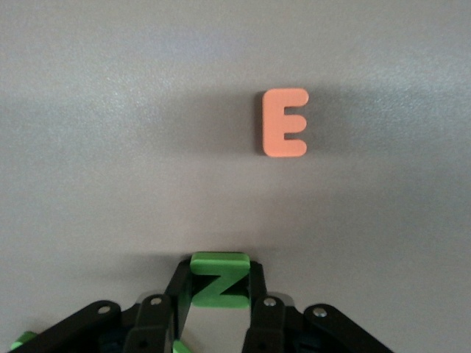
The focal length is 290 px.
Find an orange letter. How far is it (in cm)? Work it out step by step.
Location: (278, 124)
Edges: (285, 88), (285, 157)
Apparent span = 157 − 88 = 69 px
Physical span ≈ 3.1 cm
Distance = focal length × physical span ÷ apparent span = 290 × 3.1 ÷ 69 = 13.0 cm
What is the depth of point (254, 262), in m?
0.158
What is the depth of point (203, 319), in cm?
16.5
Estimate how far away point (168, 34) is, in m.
0.131
